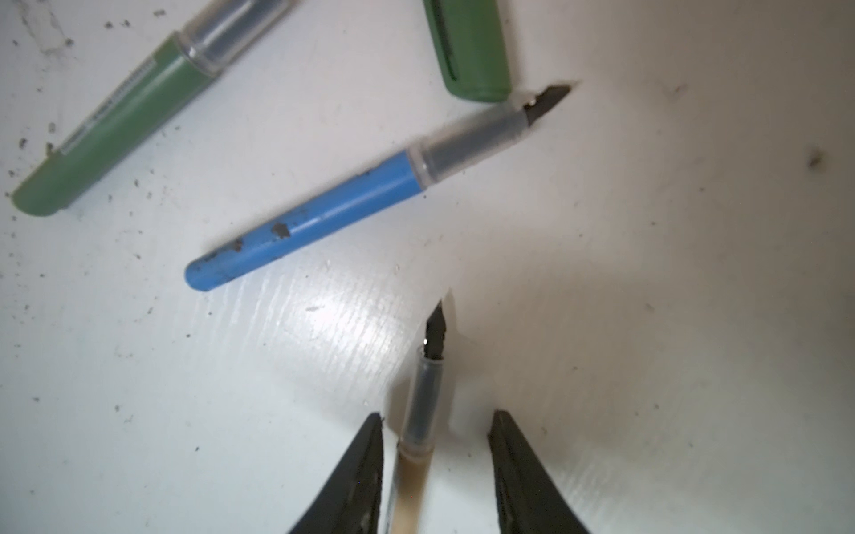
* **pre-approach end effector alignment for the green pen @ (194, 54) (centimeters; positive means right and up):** [-6, 10]
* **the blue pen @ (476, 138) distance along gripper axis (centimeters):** 2
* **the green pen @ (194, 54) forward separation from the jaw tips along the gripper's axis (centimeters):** 3
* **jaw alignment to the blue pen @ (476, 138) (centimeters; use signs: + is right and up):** [1, 8]
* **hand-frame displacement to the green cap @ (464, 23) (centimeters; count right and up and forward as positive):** [1, 10, 3]
